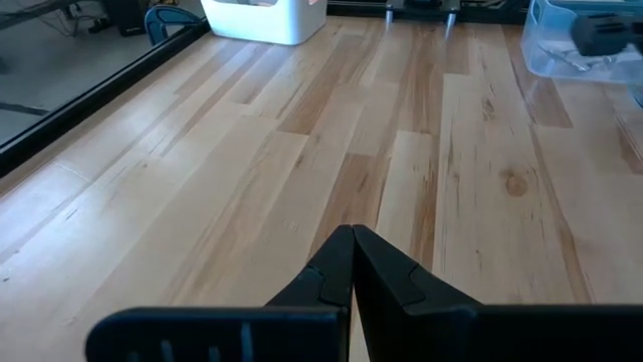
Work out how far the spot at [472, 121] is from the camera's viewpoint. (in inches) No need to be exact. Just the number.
14
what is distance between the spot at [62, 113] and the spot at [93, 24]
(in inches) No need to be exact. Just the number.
152
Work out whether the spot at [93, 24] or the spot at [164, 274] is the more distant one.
spot at [93, 24]
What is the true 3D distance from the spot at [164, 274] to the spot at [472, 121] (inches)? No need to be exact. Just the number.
13
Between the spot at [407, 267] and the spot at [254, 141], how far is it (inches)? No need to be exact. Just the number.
12
